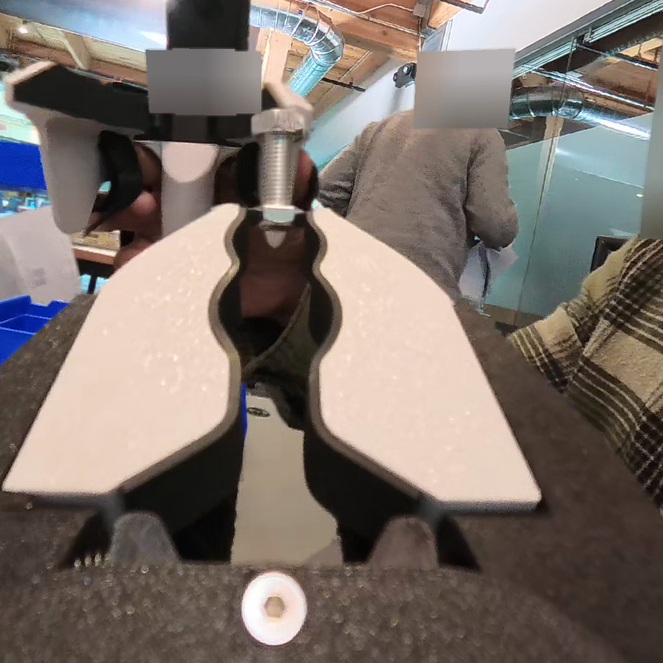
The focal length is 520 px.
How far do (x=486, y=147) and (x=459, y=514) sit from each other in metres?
1.243

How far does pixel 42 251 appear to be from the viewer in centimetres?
76.8

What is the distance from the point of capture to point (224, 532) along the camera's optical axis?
15.97 inches

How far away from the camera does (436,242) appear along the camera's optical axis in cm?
116.5

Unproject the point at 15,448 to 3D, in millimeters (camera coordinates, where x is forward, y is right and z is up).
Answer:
(67, -41, -15)

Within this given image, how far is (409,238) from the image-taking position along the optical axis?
1159mm

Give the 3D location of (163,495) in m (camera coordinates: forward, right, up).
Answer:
(0.069, -0.022, -0.020)

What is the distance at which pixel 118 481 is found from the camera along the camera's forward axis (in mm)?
65

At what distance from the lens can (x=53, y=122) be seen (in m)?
0.168

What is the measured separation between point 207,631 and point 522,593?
0.108 feet

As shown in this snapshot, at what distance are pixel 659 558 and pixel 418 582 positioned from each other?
29 millimetres

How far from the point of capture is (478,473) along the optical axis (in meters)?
0.072

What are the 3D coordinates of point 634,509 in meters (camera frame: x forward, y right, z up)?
(0.071, 0.036, -0.020)

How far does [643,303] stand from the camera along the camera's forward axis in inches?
13.15

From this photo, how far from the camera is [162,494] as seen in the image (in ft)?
0.225
